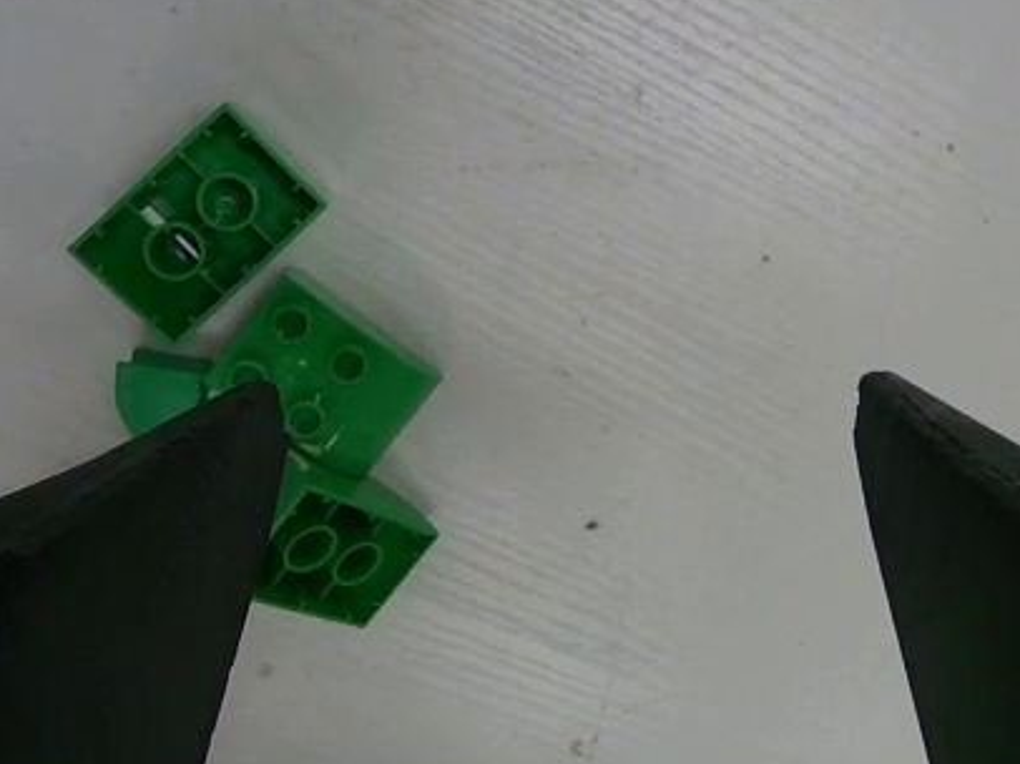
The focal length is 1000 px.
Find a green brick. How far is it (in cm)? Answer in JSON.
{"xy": [214, 212], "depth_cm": 22.3}
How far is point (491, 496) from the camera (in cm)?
26.5
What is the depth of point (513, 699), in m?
0.27
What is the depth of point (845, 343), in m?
0.28
